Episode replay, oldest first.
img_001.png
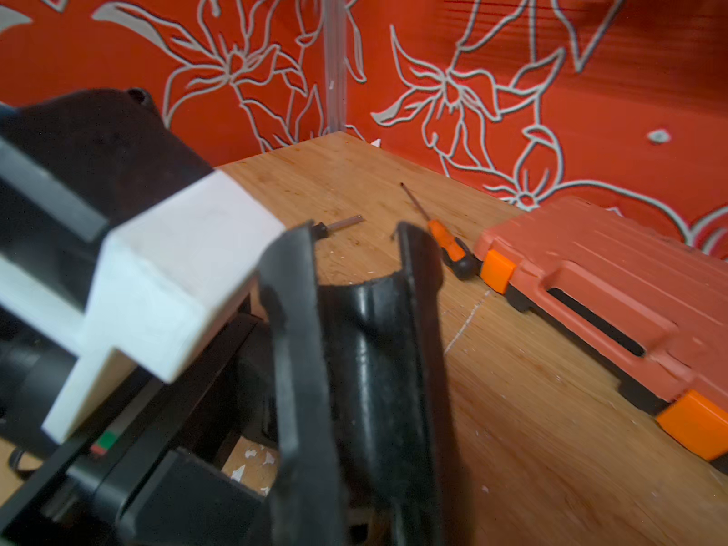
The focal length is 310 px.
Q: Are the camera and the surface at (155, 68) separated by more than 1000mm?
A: No.
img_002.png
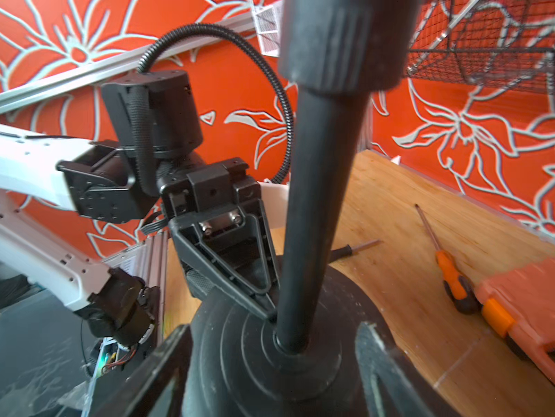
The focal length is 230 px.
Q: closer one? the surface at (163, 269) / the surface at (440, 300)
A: surface at (440, 300)
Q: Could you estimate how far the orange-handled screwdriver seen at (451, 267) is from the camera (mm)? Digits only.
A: 401
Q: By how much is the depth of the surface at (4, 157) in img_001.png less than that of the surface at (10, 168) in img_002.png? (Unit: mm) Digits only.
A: 202
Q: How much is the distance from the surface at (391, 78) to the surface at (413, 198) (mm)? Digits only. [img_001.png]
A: 294
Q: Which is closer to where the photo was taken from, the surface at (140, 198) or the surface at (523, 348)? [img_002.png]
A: surface at (140, 198)
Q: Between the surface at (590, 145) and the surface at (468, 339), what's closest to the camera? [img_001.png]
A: surface at (468, 339)
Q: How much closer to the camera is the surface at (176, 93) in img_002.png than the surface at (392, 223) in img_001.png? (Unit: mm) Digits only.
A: 282
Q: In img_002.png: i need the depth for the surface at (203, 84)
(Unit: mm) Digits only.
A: 592
